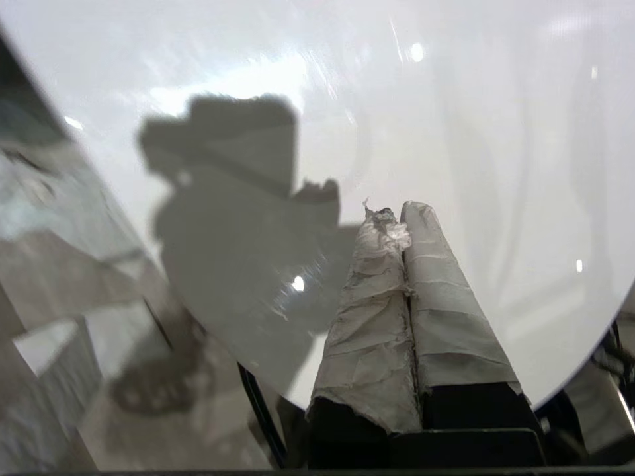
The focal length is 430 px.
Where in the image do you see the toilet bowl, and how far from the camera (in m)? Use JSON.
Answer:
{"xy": [461, 118], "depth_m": 0.260}

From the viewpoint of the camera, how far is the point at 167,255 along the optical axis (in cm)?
24.8

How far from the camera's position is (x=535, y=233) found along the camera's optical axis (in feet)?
0.957

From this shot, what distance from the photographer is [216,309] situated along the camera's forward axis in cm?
25.8

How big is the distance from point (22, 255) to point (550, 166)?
70.4cm

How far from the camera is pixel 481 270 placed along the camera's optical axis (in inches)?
11.48

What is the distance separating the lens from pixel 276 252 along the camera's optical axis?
0.850ft

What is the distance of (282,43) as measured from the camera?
0.234 meters

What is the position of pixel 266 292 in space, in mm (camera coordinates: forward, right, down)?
(263, -30, 33)

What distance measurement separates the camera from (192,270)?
0.252 metres

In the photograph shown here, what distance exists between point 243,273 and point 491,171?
17.1 cm

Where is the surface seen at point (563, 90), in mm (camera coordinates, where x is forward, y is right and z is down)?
(265, 160, -96)

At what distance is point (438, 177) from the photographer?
0.879 ft

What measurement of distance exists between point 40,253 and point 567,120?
0.700 metres

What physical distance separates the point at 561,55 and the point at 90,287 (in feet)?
2.267
